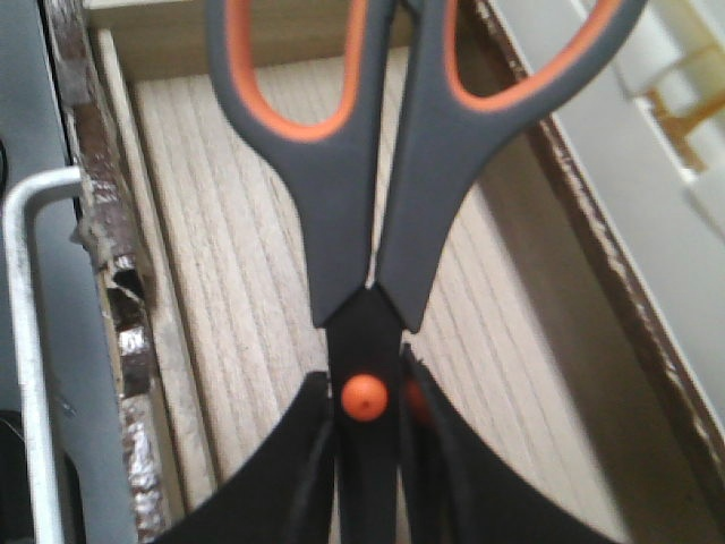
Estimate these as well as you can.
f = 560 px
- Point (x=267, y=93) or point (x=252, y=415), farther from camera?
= point (x=267, y=93)
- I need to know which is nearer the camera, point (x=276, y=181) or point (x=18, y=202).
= point (x=18, y=202)
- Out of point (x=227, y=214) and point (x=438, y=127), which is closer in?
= point (x=438, y=127)
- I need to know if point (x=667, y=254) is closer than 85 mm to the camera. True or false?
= False.
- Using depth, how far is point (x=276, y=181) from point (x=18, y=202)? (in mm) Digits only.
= 107
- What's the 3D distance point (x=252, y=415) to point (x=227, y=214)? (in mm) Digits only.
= 91
